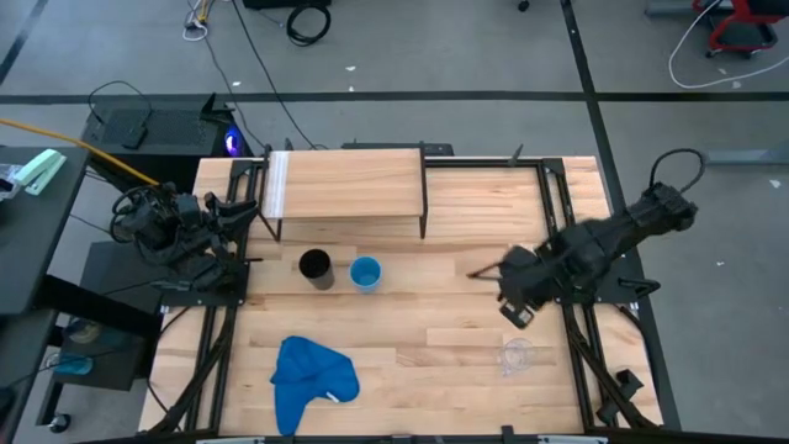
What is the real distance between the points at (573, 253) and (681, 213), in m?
0.229
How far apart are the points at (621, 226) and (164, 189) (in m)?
0.985
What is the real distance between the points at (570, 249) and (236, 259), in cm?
56.8
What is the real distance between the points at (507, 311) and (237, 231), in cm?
53.1
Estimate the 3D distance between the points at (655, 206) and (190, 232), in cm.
80.1
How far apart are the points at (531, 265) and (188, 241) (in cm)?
61.7
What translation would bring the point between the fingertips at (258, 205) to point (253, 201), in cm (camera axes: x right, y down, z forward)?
-1.1, -0.8, 0.4
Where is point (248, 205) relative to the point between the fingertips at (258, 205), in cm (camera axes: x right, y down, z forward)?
-2.1, 0.0, 0.5
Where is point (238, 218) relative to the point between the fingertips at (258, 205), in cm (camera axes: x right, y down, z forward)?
-2.7, 2.7, -3.0
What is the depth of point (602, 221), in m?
0.599
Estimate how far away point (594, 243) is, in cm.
57.4
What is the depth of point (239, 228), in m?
0.763
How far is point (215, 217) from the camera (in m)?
0.768
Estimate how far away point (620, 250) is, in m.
0.809
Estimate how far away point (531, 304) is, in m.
0.736
